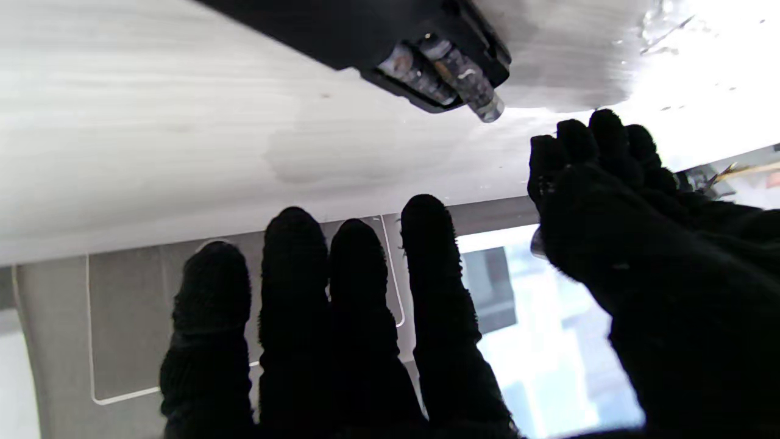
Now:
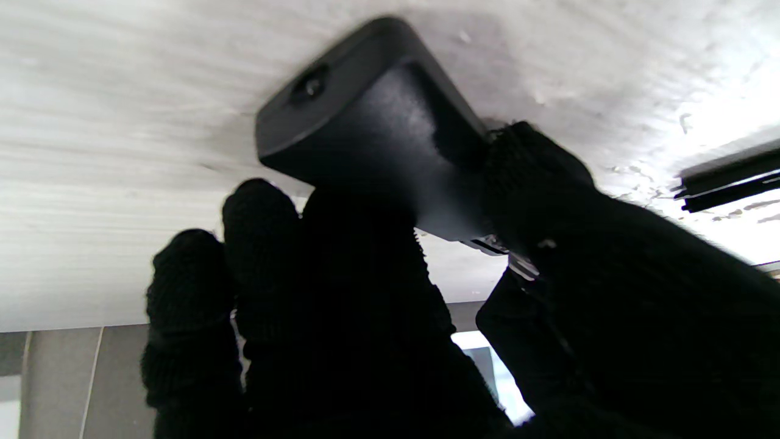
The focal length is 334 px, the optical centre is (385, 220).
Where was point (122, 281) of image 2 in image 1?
[28, 183]
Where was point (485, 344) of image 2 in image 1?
[501, 243]
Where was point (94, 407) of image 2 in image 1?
[100, 330]
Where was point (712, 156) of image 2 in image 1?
out of view
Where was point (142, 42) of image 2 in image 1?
out of view
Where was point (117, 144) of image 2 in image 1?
out of view
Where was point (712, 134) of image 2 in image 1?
out of view
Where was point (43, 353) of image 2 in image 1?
[35, 284]
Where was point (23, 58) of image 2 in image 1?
out of view
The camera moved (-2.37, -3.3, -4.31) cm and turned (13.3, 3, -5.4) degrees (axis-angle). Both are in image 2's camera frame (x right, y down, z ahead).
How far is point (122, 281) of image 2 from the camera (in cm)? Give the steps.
In image 1: (28, 183)
Lens distortion: too large to triangulate
Depth ≈ 18.8 cm
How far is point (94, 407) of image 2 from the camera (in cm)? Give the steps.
In image 1: (100, 330)
Lens distortion: small
Without the rotation = (100, 330) rotated by (-13.3, -3, 5.4) degrees = (20, 399)
Disparity in x = 20 − 94 = -74 px
Pixels from centre = 20 − 385 = -365 px
Depth = (focal length × move right − pixels from centre × move ahead) ÷ disparity = (334 × (-2.37) − (-365) × (-4.31)) ÷ (-74) = (-791.58 − 1573.15) ÷ (-74) = -2364.73 ÷ (-74) = 32.0 cm
